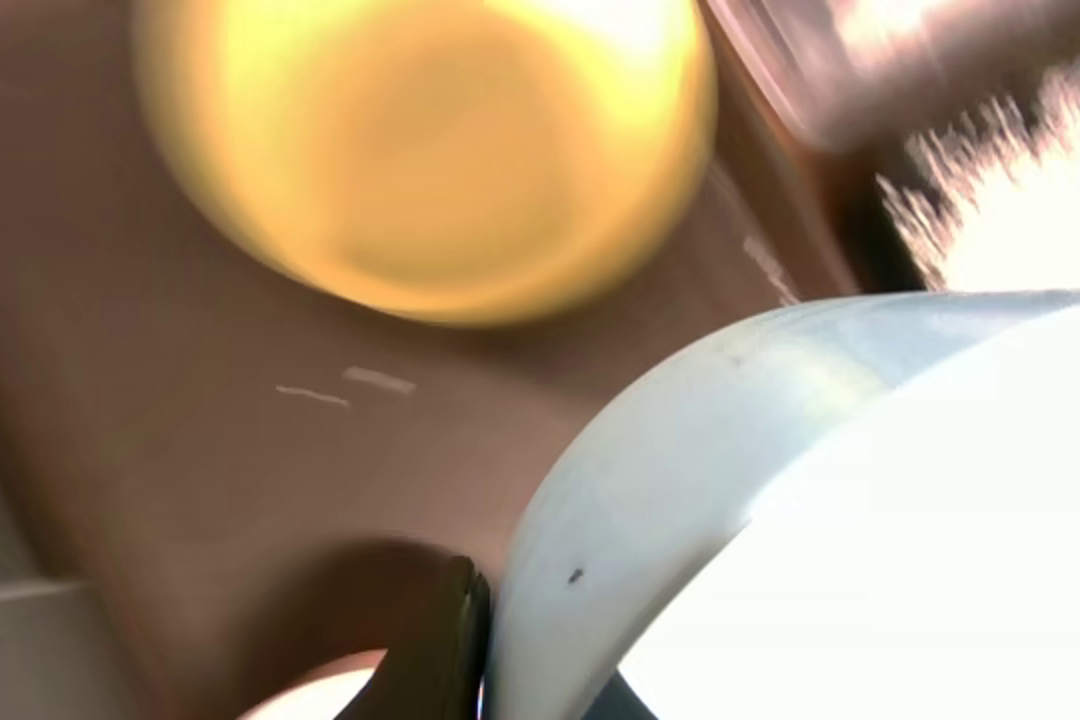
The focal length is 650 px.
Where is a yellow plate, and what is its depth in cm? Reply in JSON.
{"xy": [441, 151], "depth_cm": 23.3}
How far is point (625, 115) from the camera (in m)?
0.231
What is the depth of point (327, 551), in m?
0.230
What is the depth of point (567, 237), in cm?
23.1
